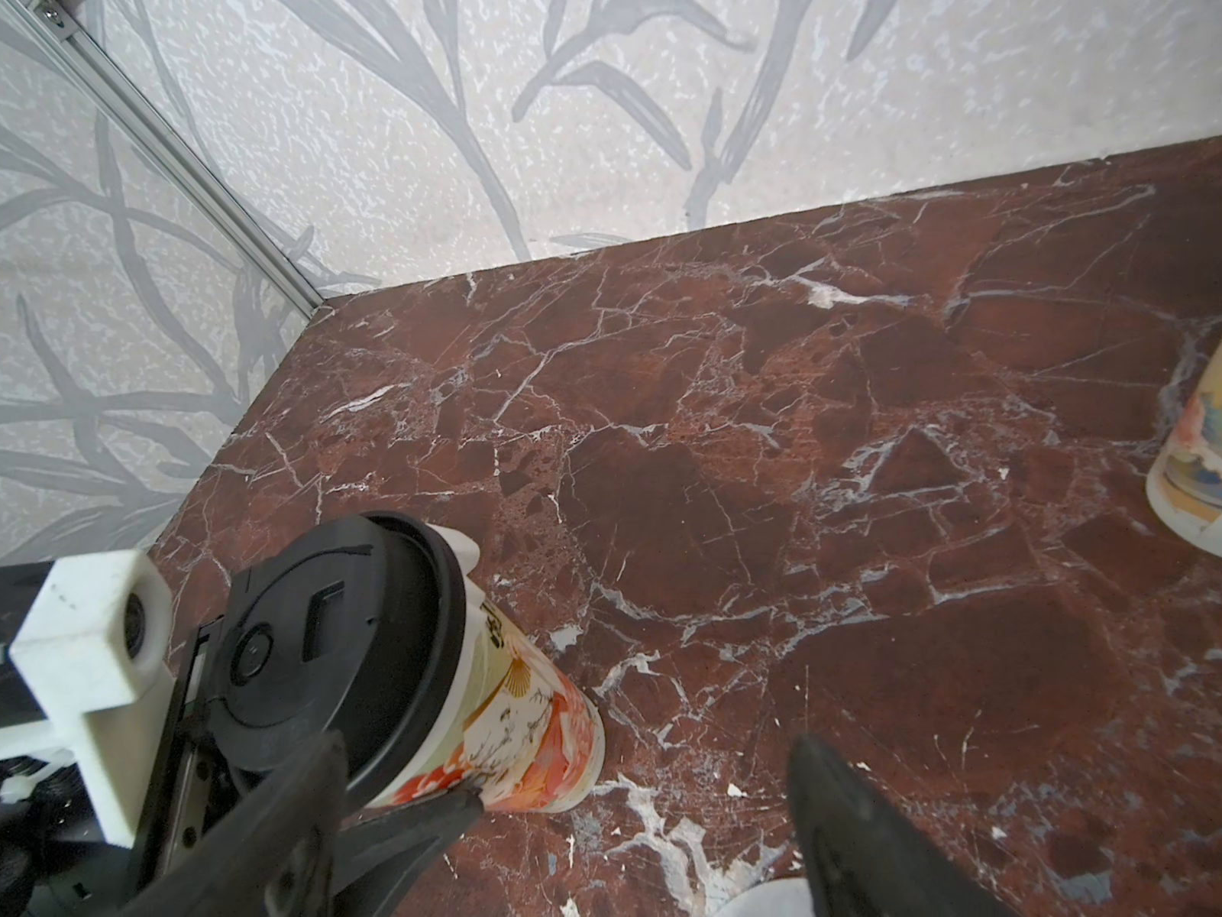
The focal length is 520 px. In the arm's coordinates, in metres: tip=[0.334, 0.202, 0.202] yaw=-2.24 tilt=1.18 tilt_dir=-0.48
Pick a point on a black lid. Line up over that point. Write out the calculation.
Black lid: pixel (345, 616)
Spot straight below the gripper: (742, 848)
Error right in the picture ≈ -0.071 m
Error up in the picture ≈ 0.040 m
Picture right, in the arm's axes = (cos(yaw), sin(yaw)) = (cos(-2.24), sin(-2.24)) = (-0.620, -0.784)
Picture up, in the arm's axes = (-sin(yaw), cos(yaw)) = (0.784, -0.620)
Move = error right × picture right + error up × picture up = -0.071 × (-0.620, -0.784) + 0.040 × (0.784, -0.620) = (0.075, 0.031) m
New position = tip + move = (0.334, 0.202) + (0.075, 0.031) = (0.409, 0.233) m
Length of the move = √(0.075² + 0.031²) = 0.081 m
Already lined up (within 0.02 m)? 0.081 ≥ 0.02, so no
